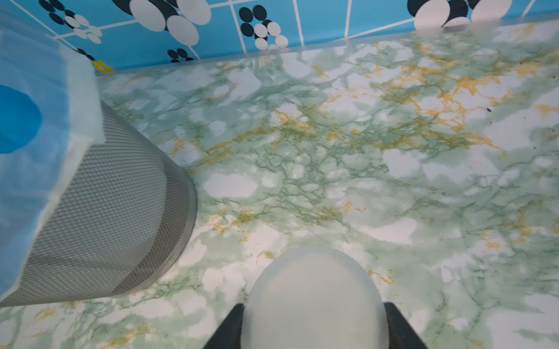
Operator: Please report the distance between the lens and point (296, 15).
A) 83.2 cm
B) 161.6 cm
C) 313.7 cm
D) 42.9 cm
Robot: D)
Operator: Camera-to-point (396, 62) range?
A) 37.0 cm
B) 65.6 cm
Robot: A)
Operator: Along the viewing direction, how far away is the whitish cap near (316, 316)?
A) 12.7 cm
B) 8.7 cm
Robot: B)
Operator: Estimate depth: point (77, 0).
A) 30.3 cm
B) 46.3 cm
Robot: B)
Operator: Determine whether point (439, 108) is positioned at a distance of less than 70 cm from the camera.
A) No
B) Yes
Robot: B)
